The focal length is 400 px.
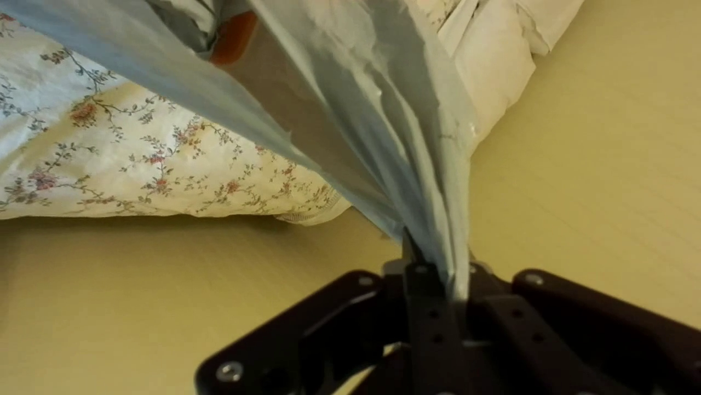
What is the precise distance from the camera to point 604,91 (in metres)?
1.351

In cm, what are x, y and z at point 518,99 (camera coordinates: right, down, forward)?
(61.1, -37.4, 148.9)

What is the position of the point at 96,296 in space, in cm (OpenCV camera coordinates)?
(-45.5, 17.0, 71.0)

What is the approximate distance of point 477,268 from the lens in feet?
0.422

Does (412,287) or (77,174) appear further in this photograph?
(77,174)

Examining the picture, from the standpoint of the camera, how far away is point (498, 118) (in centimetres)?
145.7

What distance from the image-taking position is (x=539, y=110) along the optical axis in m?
1.454

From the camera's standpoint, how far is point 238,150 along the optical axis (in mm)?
819

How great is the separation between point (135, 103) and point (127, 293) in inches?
14.13

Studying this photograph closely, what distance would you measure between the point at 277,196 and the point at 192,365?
44.2cm

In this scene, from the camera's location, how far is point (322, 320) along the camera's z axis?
101 mm

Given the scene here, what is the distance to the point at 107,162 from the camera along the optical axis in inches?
25.00

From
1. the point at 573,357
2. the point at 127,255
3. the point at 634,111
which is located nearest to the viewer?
the point at 573,357

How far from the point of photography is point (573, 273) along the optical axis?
4.443 ft

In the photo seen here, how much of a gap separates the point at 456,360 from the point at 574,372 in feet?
0.071

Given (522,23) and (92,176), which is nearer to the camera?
(92,176)

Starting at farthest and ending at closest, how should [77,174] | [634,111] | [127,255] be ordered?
1. [634,111]
2. [127,255]
3. [77,174]

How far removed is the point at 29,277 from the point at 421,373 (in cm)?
81.9

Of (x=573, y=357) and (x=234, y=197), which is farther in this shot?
(x=234, y=197)

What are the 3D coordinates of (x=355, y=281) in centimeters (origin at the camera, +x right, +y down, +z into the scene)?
(0.0, 2.4, 11.8)

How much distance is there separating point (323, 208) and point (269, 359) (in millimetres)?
1146

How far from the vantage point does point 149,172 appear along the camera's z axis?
2.311ft

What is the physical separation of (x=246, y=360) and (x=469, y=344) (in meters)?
0.053
